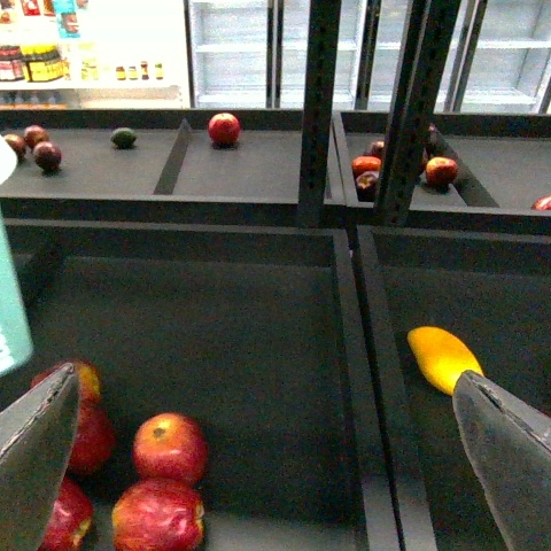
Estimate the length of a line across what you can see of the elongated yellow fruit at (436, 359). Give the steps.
Actual size ≈ 6.8 cm
Opposite edges: (420, 370), (462, 342)
Apparent size = √((462 - 420)² + (370 - 342)²) = 50 px
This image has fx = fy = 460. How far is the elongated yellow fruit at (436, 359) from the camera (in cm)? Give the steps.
Distance from the camera = focal length × actual size / apparent size = 460 × 6.8 / 50 = 62.6 cm
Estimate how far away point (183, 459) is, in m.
0.47
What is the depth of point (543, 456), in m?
0.07
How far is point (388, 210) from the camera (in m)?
0.83
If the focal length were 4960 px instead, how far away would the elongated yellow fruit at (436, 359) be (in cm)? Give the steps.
Distance from the camera = focal length × actual size / apparent size = 4960 × 6.8 / 50 = 674.6 cm
